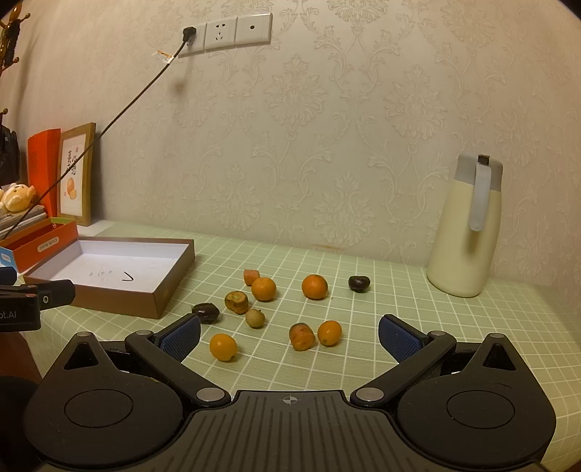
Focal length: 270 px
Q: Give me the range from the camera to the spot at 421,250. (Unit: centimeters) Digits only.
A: 59.0
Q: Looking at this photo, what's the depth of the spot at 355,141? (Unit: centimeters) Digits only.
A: 54.2
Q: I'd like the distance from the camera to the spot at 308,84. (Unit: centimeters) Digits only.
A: 51.7
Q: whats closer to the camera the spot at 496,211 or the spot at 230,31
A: spot at 496,211
